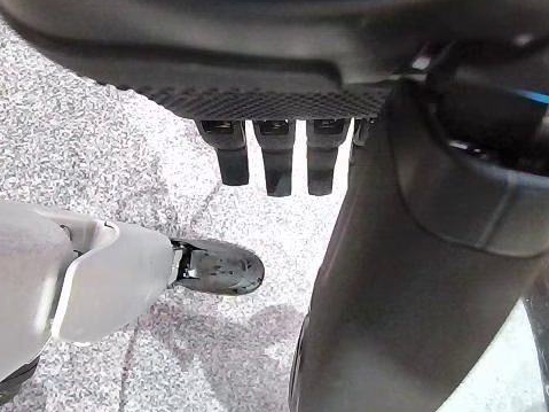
Query: distance camera the spot at pixel (x=296, y=304)
Result: 51.5 centimeters
Query: ok so the spot at pixel (x=282, y=296) and the spot at pixel (x=253, y=117), which one is further away from the camera in this shot
Result: The spot at pixel (x=282, y=296)
Query: Find which of the spot at pixel (x=119, y=317) and the spot at pixel (x=243, y=334) lies farther from the camera.
Result: The spot at pixel (x=243, y=334)
Query: The spot at pixel (x=296, y=304) and the spot at pixel (x=119, y=317): distance?
Result: 34.0 centimeters
Query: Find out if the spot at pixel (x=225, y=210) is farther than 110 centimeters from the camera
True or false?
Result: False
